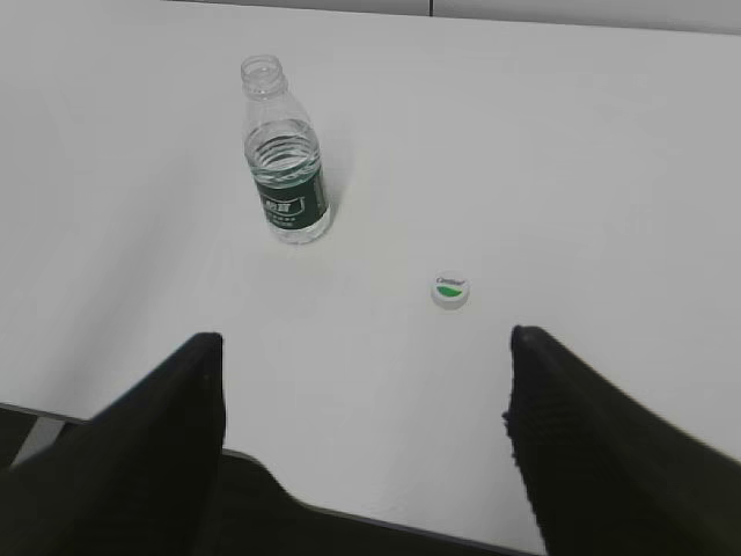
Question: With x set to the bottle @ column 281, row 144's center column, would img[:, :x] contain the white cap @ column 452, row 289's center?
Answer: no

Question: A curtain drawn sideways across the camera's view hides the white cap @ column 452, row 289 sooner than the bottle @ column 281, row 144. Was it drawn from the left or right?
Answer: right

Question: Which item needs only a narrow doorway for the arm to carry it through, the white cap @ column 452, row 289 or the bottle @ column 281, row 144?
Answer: the white cap

